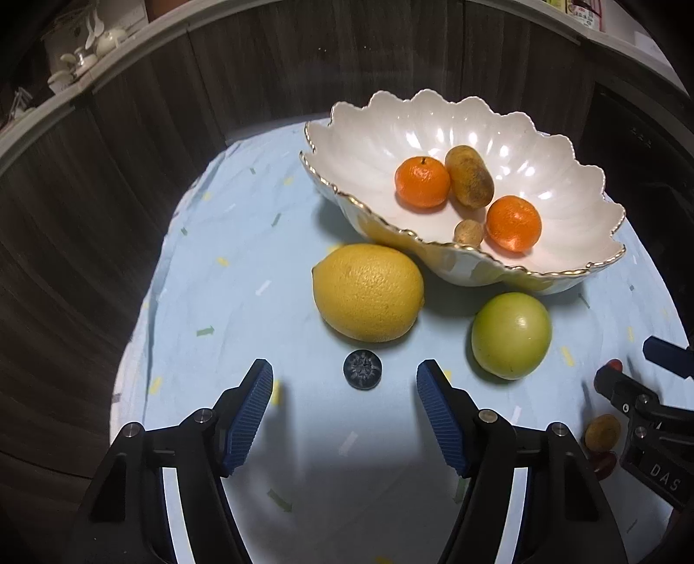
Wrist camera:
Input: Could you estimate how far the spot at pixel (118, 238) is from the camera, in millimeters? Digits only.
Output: 563
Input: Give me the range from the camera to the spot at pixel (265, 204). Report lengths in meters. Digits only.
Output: 0.236
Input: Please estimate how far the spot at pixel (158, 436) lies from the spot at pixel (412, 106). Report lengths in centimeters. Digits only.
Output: 35.6
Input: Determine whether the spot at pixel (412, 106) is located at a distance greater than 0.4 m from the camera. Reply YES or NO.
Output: NO
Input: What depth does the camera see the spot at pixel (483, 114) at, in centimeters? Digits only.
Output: 23.5
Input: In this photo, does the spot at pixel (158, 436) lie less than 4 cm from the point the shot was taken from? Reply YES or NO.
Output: NO
